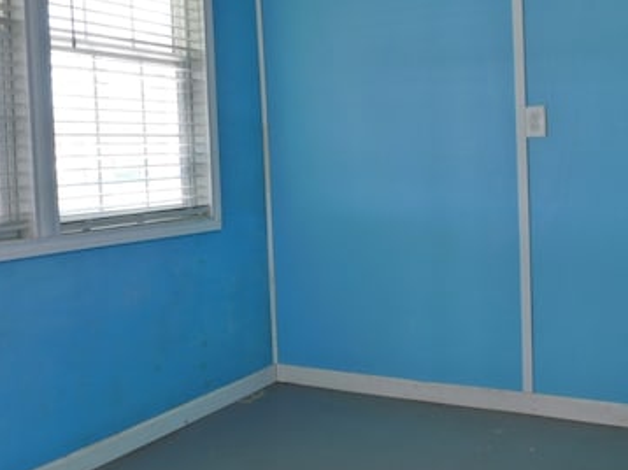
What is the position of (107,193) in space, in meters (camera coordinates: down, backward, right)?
(-0.18, -3.16, -0.88)

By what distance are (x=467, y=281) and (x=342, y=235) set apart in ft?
2.29

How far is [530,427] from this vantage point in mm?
3388

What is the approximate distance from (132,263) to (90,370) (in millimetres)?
489

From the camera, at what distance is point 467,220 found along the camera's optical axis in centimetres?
361

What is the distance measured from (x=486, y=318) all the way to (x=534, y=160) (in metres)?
0.78

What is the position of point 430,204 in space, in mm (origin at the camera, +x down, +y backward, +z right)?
(-153, -3694, 574)

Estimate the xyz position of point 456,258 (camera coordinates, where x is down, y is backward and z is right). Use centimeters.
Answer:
(11, -365, 69)

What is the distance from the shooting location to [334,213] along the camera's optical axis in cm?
396

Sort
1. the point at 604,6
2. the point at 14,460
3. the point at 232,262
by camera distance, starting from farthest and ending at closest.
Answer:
1. the point at 232,262
2. the point at 604,6
3. the point at 14,460

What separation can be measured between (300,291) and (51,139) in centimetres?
172

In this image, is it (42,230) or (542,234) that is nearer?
(42,230)

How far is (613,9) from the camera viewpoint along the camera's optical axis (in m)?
3.20

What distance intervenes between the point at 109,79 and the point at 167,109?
16.0 inches

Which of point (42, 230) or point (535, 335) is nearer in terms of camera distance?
point (42, 230)

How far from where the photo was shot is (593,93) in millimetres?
3278

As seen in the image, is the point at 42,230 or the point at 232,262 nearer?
the point at 42,230

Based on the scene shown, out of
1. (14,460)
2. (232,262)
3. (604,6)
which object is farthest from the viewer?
(232,262)

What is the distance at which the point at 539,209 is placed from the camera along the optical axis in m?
3.44

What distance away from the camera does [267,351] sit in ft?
13.7

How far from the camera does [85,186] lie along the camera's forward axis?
3037 mm

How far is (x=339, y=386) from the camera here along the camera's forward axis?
13.2 ft

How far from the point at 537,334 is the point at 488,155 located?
860 millimetres
